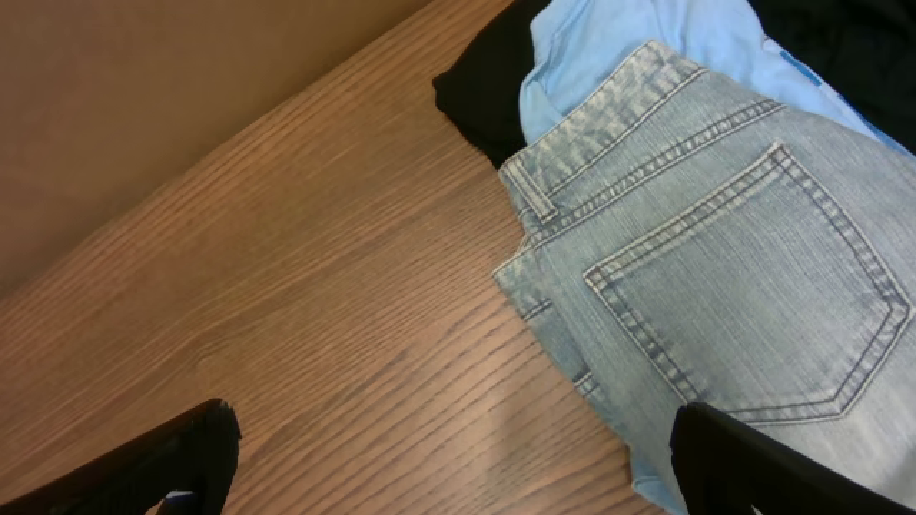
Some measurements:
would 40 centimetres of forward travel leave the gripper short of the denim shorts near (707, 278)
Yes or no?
No
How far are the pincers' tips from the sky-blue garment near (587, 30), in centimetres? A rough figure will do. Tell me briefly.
About 30 centimetres straight-line.
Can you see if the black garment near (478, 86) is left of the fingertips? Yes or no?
No
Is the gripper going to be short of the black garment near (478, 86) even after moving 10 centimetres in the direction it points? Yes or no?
Yes
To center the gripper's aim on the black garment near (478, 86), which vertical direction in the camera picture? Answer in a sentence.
Nudge it up.
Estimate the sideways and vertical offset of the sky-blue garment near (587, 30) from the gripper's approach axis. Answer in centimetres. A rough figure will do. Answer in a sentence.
You'd move 9 centimetres to the right and 8 centimetres up.
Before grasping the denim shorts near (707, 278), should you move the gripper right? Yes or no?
Yes
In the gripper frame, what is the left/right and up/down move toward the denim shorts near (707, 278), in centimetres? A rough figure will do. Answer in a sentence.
The alignment correction needed for the denim shorts near (707, 278) in the gripper's frame is 14 centimetres to the right and 5 centimetres down.
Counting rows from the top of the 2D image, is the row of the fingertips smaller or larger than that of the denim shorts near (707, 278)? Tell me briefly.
The row number is larger for the fingertips.
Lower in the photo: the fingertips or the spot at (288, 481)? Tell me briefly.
In the photo, the spot at (288, 481) appears lower than the fingertips.
